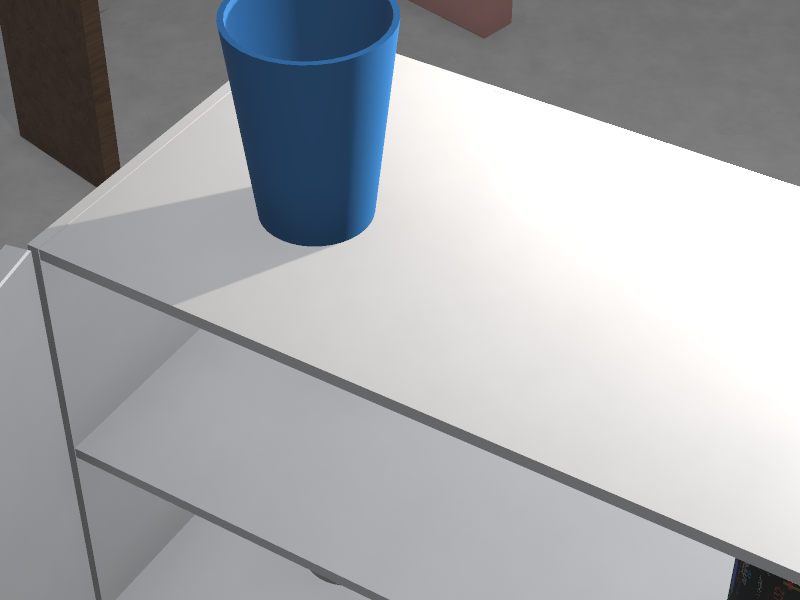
depth from camera for the cup located at (311,109)
(Unit: mm) Roughly is fine. Answer: Around 722 mm.
I'm checking: the point at (662,171) further than 400 mm from the camera? Reply YES or NO. Answer: YES.
the point at (490,95) vs the point at (638,386), which is further away Answer: It's the point at (490,95).
depth from camera for the point at (374,350)
(Unit: mm) Roughly is fine. Answer: Estimated at 730 mm.
